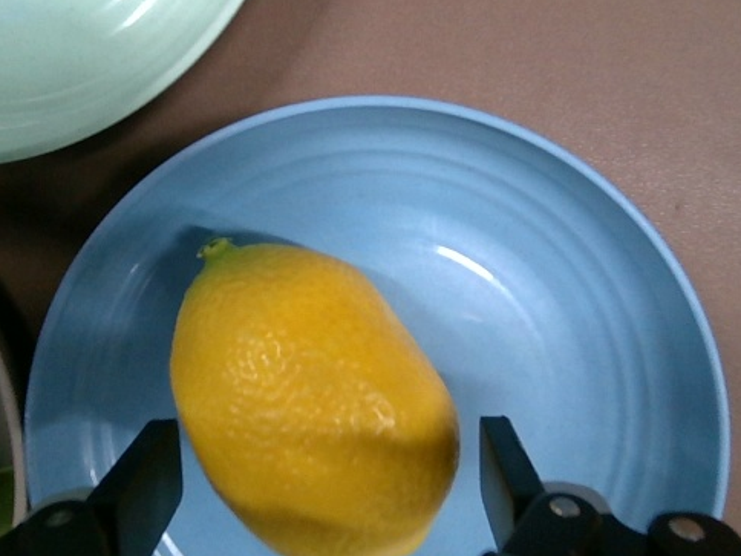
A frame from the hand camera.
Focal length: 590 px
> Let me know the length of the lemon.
I'd say 8.3 cm.
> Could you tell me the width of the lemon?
That'd be about 5.6 cm.
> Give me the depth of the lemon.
I'd say 12.4 cm.
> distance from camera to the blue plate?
About 16.8 cm.
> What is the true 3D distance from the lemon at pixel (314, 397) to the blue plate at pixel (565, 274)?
Roughly 8.3 cm.
